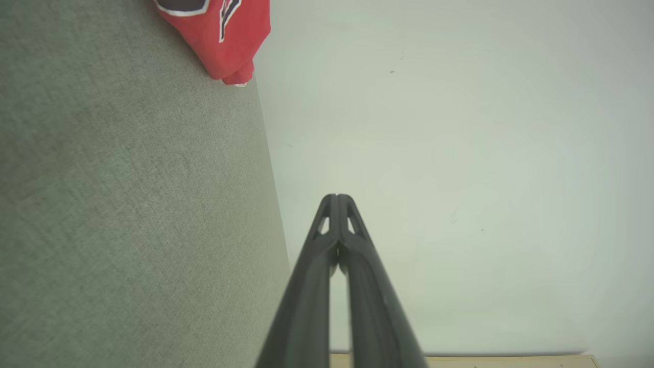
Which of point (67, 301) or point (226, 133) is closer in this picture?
point (67, 301)

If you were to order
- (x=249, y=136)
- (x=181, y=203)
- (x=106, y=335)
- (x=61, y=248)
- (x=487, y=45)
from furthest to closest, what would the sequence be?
(x=487, y=45) → (x=249, y=136) → (x=181, y=203) → (x=106, y=335) → (x=61, y=248)

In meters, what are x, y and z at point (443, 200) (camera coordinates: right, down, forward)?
(0.344, 0.071, 0.740)

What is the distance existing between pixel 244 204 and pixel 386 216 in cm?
55.1

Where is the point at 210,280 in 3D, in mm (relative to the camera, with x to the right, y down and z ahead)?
(-112, 101, 239)

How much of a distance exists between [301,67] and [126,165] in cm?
46.9

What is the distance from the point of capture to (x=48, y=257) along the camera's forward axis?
10.7cm

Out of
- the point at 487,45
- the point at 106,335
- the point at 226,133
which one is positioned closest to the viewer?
the point at 106,335

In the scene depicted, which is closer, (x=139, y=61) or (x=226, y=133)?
(x=139, y=61)

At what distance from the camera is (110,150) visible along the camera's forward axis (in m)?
0.13

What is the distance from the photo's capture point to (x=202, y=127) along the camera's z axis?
21.7cm

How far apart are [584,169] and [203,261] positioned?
943 millimetres

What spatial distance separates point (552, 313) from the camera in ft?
3.44

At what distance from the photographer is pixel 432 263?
0.90 metres

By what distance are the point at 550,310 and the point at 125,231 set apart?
151.5cm

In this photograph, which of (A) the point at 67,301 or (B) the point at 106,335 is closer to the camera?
(A) the point at 67,301

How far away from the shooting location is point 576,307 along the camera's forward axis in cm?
100.7

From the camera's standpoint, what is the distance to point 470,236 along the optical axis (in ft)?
2.67

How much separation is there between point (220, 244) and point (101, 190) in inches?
5.56

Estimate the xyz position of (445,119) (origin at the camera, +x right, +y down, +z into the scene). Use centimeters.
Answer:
(28.8, -13.7, 60.7)

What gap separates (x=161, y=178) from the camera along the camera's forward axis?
6.71 inches

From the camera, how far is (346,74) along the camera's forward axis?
0.55 metres

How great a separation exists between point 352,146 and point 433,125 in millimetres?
205
